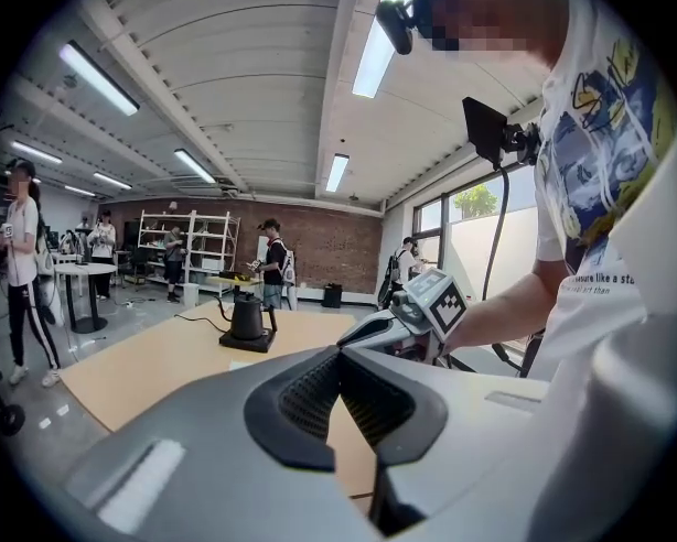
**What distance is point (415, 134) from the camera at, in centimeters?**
167 cm.

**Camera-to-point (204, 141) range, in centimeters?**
173 cm.

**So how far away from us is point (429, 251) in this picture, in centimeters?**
303 cm.

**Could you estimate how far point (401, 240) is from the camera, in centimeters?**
347 cm.

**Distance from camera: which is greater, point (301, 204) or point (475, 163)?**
Point (301, 204).

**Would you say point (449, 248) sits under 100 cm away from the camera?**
No.

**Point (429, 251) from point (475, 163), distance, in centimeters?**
178 cm.

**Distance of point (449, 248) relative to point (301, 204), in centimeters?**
344 cm.

